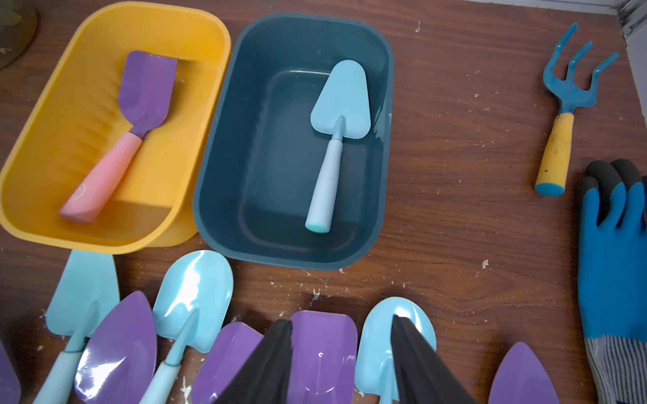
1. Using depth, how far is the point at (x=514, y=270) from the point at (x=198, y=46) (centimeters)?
44.9cm
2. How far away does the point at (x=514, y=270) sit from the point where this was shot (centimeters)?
25.6cm
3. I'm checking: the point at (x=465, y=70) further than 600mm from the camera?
no
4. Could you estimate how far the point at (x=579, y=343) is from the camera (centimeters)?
23.8cm
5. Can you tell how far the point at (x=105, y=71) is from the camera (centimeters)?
26.6cm
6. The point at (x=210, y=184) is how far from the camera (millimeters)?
213mm
